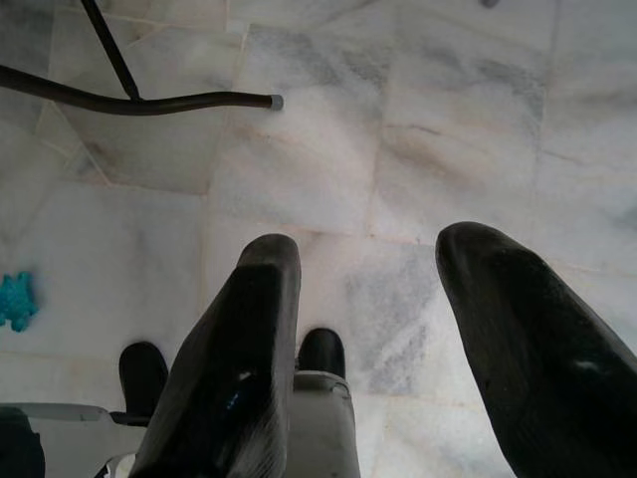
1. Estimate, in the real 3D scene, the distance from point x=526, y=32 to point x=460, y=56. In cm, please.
13.7 cm
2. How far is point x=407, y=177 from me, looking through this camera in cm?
70.0 cm
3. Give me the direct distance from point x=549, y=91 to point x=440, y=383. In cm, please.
55.5 cm
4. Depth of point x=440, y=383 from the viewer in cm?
64.9 cm
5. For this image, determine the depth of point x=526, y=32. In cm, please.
75.5 cm
